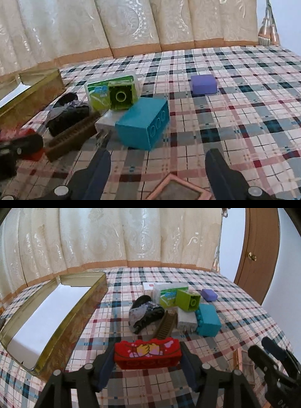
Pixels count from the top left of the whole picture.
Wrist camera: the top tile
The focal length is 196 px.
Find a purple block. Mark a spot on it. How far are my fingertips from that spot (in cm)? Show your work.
Where the fingertips would meet: at (158, 155), depth ≈ 12.9 cm
Purple block: at (204, 85), depth ≈ 30.0 cm
Forward = object depth − fingertip depth = 30.0 − 12.9 = 17.1 cm
Right of the fingertips ≈ 7.3 cm
Down from the fingertips ≈ -6.2 cm
Straight-line distance = √(forward² + right² + down²) = √(17.1² + 7.3² + (-6.2)²) = 19.6 cm
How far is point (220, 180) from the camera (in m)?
0.086
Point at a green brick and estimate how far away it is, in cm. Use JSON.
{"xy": [123, 97], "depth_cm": 24.8}
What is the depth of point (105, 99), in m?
0.285
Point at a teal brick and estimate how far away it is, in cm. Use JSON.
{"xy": [143, 128], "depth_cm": 19.8}
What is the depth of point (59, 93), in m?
0.389
